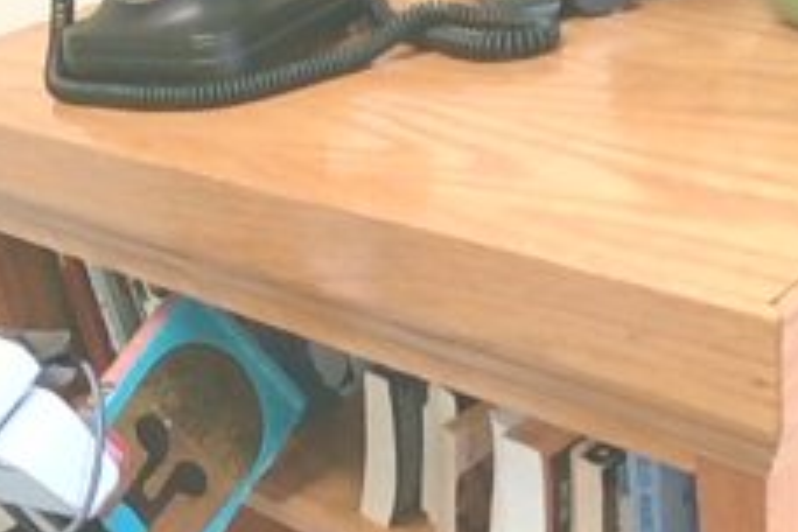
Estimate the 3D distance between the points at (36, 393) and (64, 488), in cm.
5.7
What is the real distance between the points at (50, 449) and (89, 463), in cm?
2.6
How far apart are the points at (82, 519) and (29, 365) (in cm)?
14.2
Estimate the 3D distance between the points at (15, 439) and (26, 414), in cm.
1.6
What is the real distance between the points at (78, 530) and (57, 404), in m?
0.126
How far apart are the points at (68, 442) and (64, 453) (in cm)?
0.6
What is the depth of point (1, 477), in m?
0.837
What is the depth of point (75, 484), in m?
0.797
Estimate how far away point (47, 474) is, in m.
0.784
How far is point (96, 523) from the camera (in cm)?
90.1
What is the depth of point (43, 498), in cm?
82.6
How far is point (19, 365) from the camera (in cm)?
77.9
